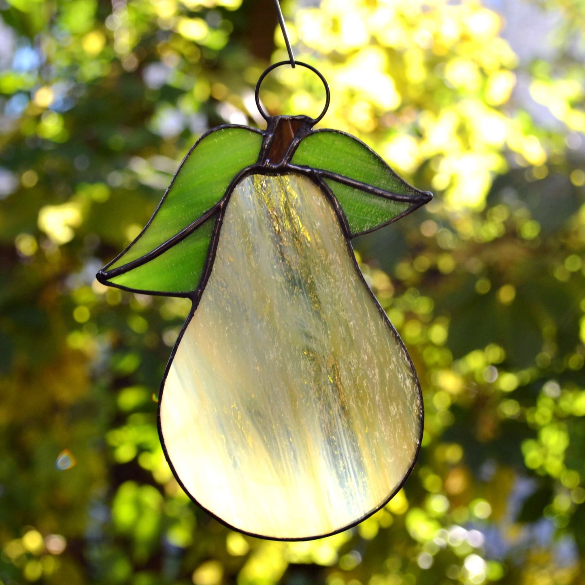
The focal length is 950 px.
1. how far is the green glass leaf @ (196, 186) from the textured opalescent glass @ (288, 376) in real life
5.8 centimetres
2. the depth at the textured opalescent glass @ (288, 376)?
26.0 centimetres
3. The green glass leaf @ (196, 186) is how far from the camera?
26.1 centimetres
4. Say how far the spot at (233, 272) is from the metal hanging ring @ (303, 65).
6.1 centimetres
